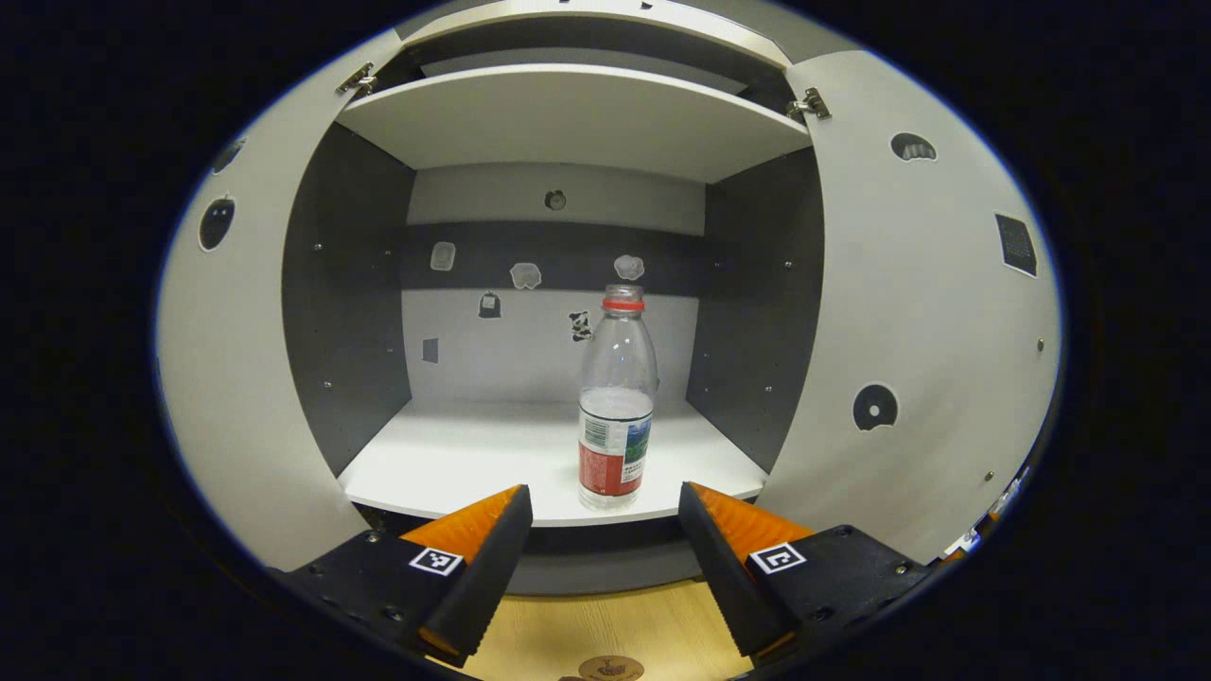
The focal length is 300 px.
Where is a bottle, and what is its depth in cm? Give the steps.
Position in the image: (620, 381)
Endpoints: (580, 394), (653, 400)
Apparent size = √((653 − 580)² + (400 − 394)²) = 73 px
True size ≈ 5.4 cm
Depth = focal length × true size / apparent size = 300 × 5.4 / 73 = 22.2 cm
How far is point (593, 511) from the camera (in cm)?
24.8
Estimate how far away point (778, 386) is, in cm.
30.1
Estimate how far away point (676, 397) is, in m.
0.543
